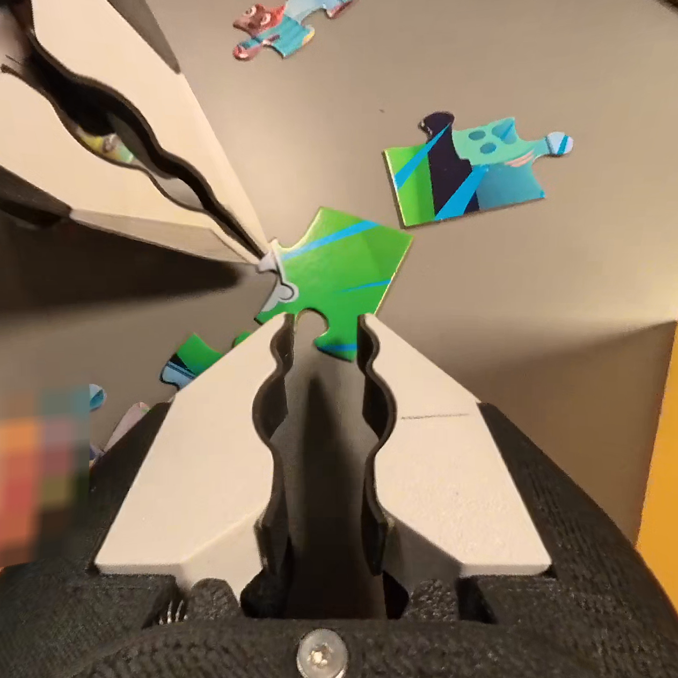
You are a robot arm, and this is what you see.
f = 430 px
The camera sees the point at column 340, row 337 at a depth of 16.8 centimetres.
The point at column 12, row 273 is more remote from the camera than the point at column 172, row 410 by 11.0 centimetres.
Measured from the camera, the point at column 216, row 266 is 18.8 centimetres away.
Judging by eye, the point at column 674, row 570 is 10.5 centimetres from the camera.
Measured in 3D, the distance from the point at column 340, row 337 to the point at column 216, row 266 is 6.6 centimetres.
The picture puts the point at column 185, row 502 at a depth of 7.1 centimetres.
